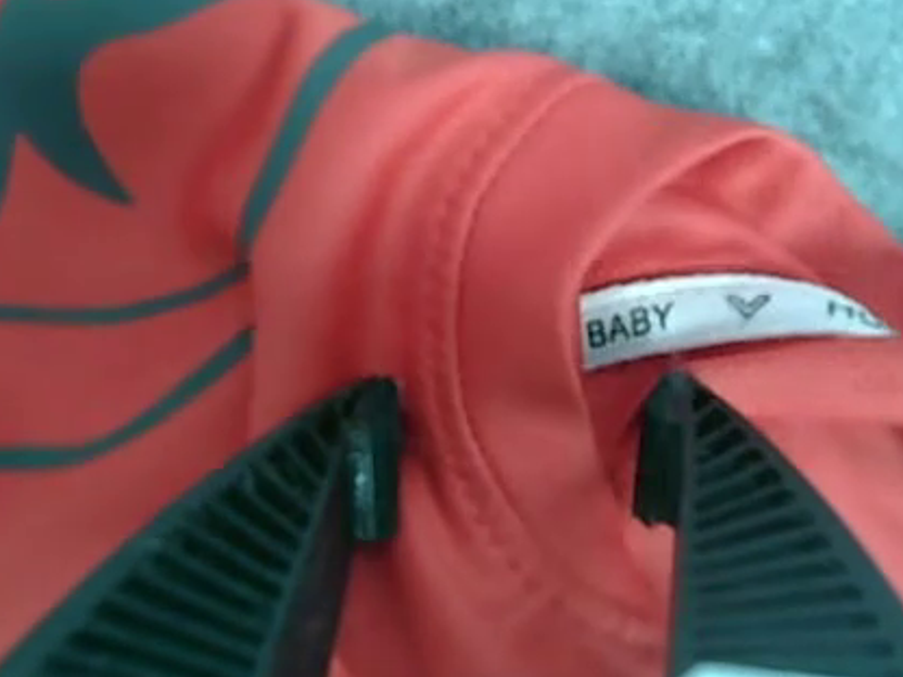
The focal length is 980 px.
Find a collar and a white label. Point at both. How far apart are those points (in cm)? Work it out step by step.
Collar: pixel (676, 226), depth ≈ 12.5 cm
White label: pixel (762, 313), depth ≈ 12.3 cm
Offset in the image plane ≈ 1.5 cm
Depth offset = 12.5 - 12.3 = 0.2 cm
Distance = sqrt(offset in the image plane^2 + depth offset^2) = sqrt(1.5^2 + 0.2^2) = 1.5 cm
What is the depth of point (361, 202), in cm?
12.5
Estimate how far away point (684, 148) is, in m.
0.12
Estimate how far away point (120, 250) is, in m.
0.13
